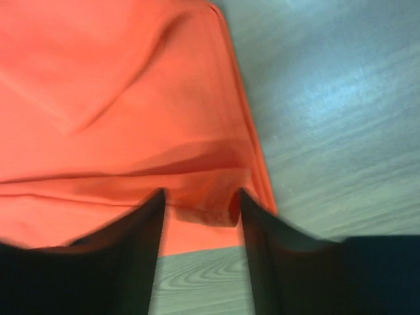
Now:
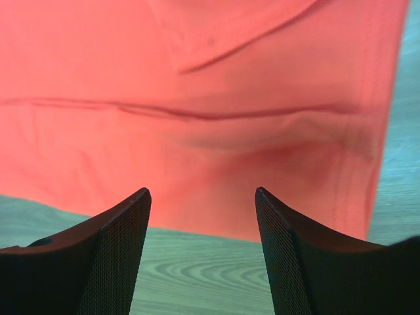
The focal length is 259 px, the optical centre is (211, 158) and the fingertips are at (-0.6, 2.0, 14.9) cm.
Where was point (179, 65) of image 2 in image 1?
[66, 130]
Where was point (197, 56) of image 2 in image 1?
[77, 120]
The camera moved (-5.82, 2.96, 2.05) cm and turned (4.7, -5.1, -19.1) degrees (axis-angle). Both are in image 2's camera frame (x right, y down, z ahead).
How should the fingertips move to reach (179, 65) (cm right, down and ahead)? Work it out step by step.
In image 1: (66, 130)
Lens distortion: small
Corrected for the turn = (66, 130) rotated by (-4.7, 5.1, 19.1) degrees = (109, 112)
Disparity in x = 109 - 179 = -70 px
Pixels from centre = 109 - 211 = -102 px
Depth = (focal length * move right - pixels from centre * move ahead) / disparity = (259 * (-5.82) - (-102) * 2.05) / (-70) = (-1507.38 - (-209.1)) / (-70) = -1298.28 / (-70) = 18.5 cm
Right of the camera = (x - centre x) * depth / focal length = (179 - 211) * 18.5 / 259 = -2.3 cm
Down from the camera = (y - centre y) * depth / focal length = (65 - 158) * 18.5 / 259 = -6.6 cm
From the fingertips = (right, down, depth) - fingertips = (-2.3, -6.6, 18.5) - (-0.6, 2.0, 14.9) = (-1.7, -8.6, 3.6) cm
Is that point where the fingertips would close? no
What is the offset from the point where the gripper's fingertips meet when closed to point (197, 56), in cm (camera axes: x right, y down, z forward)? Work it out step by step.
In image 1: (77, 120)
Lens distortion: small
Corrected for the turn = (77, 120) rotated by (-4.7, 5.1, 19.1) degrees = (121, 106)
Disparity in x = 121 - 197 = -76 px
Pixels from centre = 121 - 211 = -90 px
Depth = (focal length * move right - pixels from centre * move ahead) / disparity = (259 * (-5.82) - (-90) * 2.05) / (-76) = (-1507.38 - (-184.5)) / (-76) = -1322.88 / (-76) = 17.4 cm
Right of the camera = (x - centre x) * depth / focal length = (197 - 211) * 17.4 / 259 = -0.9 cm
Down from the camera = (y - centre y) * depth / focal length = (56 - 158) * 17.4 / 259 = -6.9 cm
From the fingertips = (right, down, depth) - fingertips = (-0.9, -6.9, 17.4) - (-0.6, 2.0, 14.9) = (-0.3, -8.9, 2.5) cm
Is that point where the fingertips would close? no
